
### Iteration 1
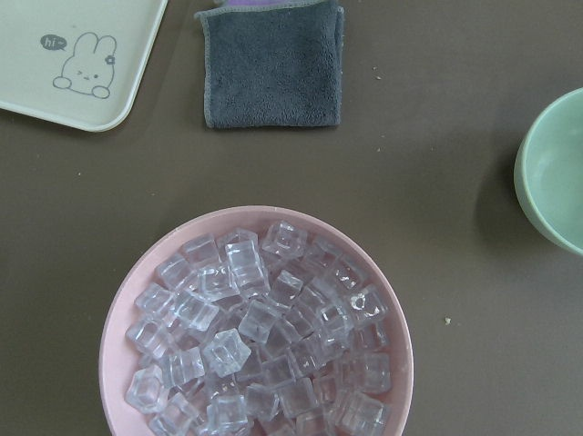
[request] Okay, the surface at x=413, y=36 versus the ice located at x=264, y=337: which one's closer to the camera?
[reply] the ice located at x=264, y=337

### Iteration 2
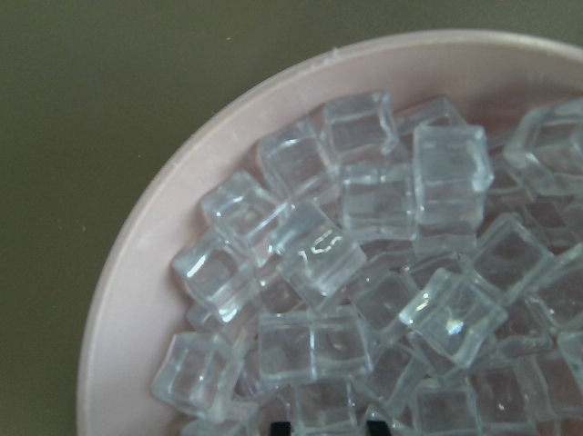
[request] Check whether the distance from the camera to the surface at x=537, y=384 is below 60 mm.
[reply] no
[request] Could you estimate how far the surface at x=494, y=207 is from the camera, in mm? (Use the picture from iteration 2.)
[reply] 142 mm
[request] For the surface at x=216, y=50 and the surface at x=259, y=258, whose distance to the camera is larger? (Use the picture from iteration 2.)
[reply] the surface at x=216, y=50

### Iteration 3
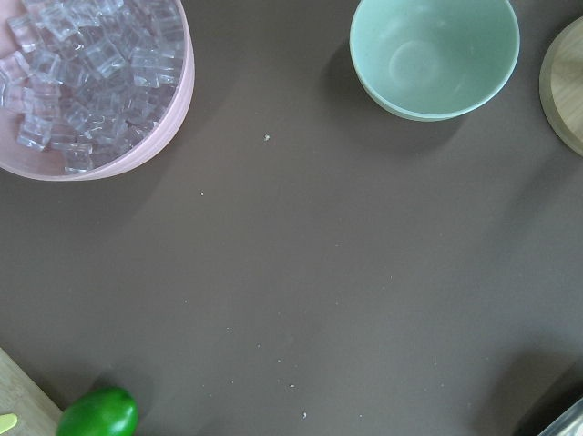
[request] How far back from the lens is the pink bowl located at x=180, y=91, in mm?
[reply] 315 mm
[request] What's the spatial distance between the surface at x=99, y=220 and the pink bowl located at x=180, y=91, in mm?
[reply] 171 mm
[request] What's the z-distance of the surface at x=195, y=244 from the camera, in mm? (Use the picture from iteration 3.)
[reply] 399 mm
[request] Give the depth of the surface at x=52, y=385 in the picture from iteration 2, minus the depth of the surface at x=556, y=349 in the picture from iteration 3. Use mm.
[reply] -148 mm
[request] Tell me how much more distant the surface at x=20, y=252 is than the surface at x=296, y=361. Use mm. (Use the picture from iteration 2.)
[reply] 64 mm
